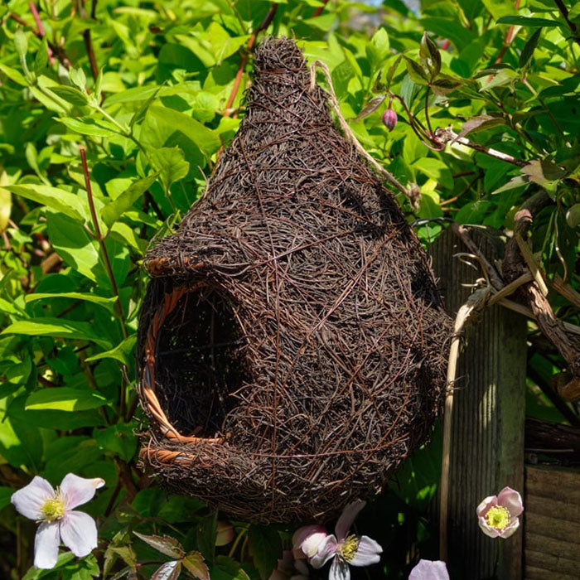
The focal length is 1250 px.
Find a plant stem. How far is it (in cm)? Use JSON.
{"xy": [102, 243], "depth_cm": 97.9}
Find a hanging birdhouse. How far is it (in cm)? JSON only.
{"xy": [290, 321], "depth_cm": 84.3}
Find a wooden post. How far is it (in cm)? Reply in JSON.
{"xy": [483, 417], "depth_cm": 95.3}
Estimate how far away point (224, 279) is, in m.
0.85
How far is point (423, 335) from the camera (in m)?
0.89
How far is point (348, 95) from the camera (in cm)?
108.0
